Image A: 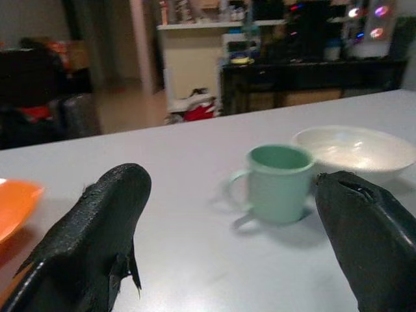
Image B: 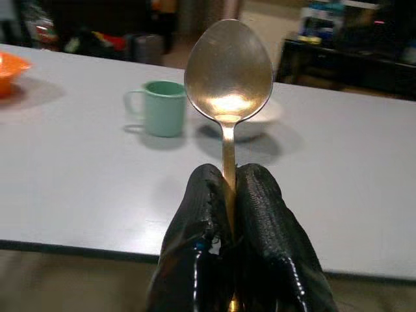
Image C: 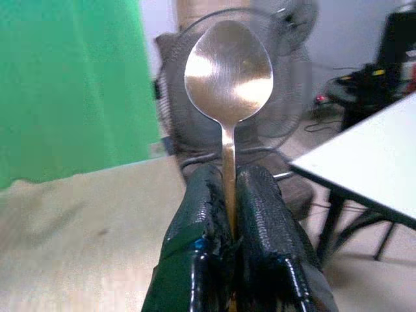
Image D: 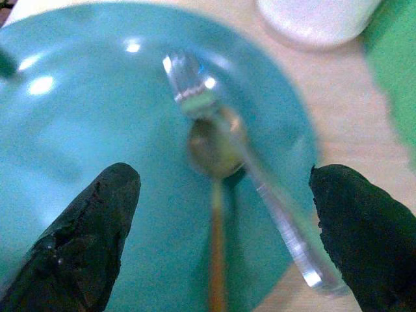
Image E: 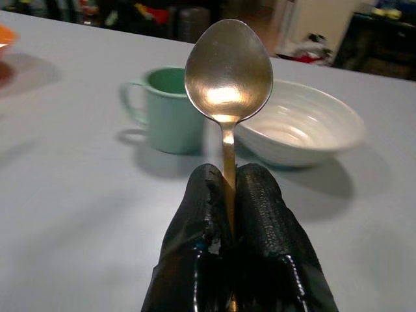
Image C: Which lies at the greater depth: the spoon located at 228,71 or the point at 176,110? The point at 176,110, it's more distant.
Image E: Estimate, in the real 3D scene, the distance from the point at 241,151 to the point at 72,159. About 0.201 m apart.
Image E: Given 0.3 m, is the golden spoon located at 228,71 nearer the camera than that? Yes
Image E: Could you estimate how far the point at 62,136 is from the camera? Approximately 0.330 m.
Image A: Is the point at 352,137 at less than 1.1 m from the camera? Yes
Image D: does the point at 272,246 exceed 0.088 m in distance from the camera Yes
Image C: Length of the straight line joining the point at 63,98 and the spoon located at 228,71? ~0.342 m
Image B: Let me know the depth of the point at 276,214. 0.067 m, roughly.
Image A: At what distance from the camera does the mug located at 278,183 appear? Approximately 0.316 m.
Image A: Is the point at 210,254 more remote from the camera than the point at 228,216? No
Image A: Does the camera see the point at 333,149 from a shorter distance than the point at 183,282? No
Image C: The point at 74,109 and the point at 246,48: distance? My estimate is 0.345 m.
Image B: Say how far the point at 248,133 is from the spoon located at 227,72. 0.327 m
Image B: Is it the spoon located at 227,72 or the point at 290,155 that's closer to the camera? The spoon located at 227,72, I think.
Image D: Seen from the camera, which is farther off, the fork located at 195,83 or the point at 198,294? the fork located at 195,83
